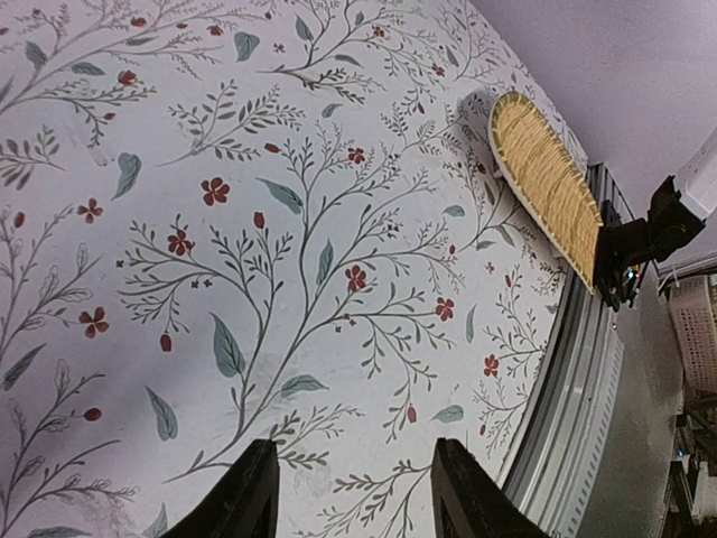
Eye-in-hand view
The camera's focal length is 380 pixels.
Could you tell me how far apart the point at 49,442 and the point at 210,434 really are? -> about 7.8 centimetres
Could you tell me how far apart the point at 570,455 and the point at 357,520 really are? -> about 25.0 centimetres
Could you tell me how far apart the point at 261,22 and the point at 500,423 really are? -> about 35.7 centimetres
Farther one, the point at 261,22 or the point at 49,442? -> the point at 261,22
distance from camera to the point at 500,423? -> about 26.2 centimetres
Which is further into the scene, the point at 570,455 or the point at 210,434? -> the point at 570,455
